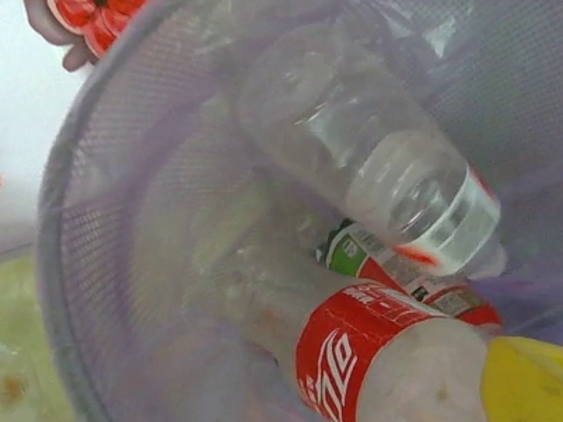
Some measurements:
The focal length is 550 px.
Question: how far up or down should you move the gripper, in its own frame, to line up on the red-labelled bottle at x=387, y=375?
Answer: 6.7 centimeters down.

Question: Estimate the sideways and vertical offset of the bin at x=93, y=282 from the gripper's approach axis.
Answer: 4.5 centimeters left; 4.2 centimeters down.

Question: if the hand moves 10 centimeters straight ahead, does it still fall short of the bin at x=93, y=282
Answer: No.

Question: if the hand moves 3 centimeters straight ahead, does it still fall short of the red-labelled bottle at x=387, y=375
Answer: Yes.

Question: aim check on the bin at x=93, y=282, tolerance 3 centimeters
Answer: No.

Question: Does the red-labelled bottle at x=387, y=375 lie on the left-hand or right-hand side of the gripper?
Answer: Right.

